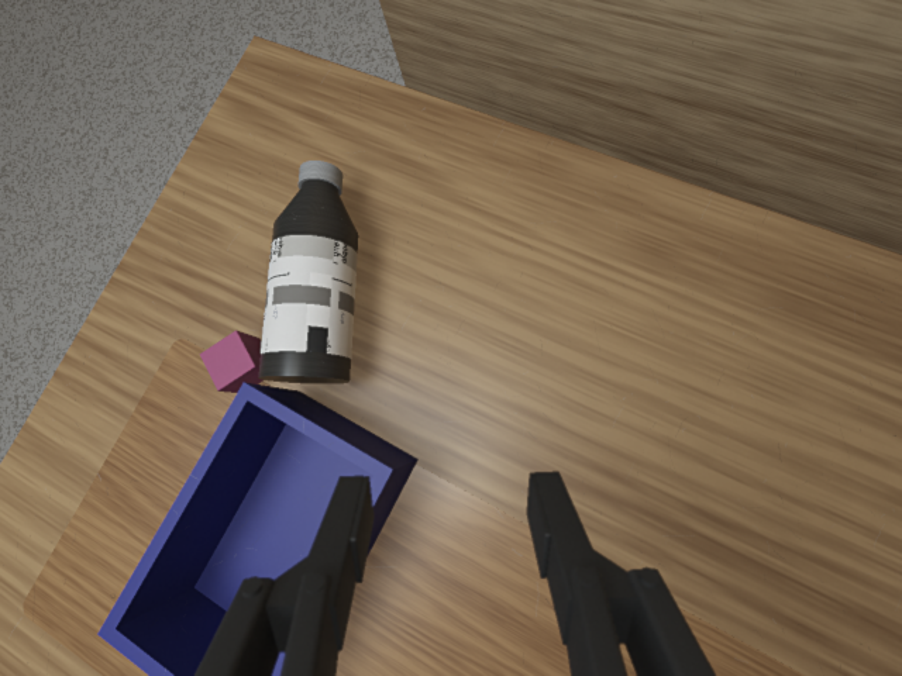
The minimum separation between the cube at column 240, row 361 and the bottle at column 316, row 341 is 0.3 in.
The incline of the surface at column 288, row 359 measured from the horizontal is 3°.
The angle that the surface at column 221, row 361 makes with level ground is 0°.
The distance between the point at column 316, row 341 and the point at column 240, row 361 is 2.6 in.
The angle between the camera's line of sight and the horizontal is 77°.
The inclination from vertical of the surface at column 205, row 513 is 0°.
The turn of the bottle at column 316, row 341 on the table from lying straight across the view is 89°.
